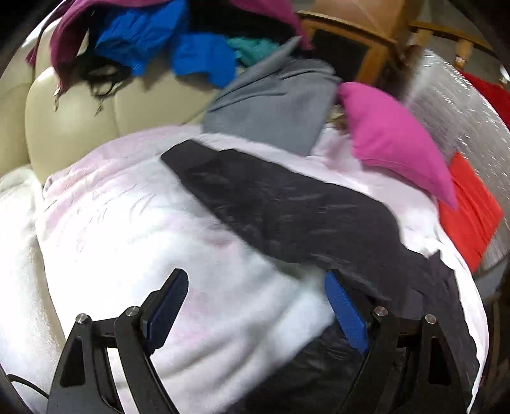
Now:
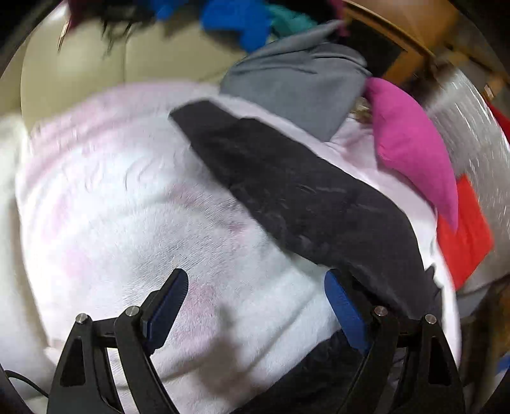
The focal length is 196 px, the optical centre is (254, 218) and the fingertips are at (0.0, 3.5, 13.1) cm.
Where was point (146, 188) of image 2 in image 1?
[146, 220]
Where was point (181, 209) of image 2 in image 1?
[175, 234]
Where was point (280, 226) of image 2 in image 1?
[257, 236]
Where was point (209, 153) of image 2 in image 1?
[195, 186]
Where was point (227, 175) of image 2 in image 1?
[211, 202]
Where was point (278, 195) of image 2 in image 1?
[255, 211]
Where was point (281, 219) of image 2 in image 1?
[257, 231]
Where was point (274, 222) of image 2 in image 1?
[253, 234]
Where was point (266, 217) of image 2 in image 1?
[246, 231]
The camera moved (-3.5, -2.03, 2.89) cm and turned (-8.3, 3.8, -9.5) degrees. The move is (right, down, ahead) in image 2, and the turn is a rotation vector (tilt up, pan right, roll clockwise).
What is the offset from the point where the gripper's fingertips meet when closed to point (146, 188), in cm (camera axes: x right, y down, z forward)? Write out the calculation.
Same point in image 1: (146, 220)
Lens distortion: too large to triangulate
Estimated depth ≈ 18.0 cm
Right of the camera ≈ -11.3 cm
Down from the camera ≈ -3.2 cm
From the fingertips = (right, down, depth) - fingertips = (-11.3, -3.2, 18.0) - (0.0, 3.5, 13.1) = (-11.3, -6.7, 4.9) cm
Between the fingers? no
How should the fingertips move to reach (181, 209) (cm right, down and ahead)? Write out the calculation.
Same point in image 1: (175, 234)
Lens distortion: too large to triangulate
Estimated depth ≈ 18.3 cm
Right of the camera ≈ -7.2 cm
Down from the camera ≈ -0.9 cm
From the fingertips = (right, down, depth) - fingertips = (-7.2, -0.9, 18.3) - (0.0, 3.5, 13.1) = (-7.2, -4.4, 5.2) cm
Between the fingers? no
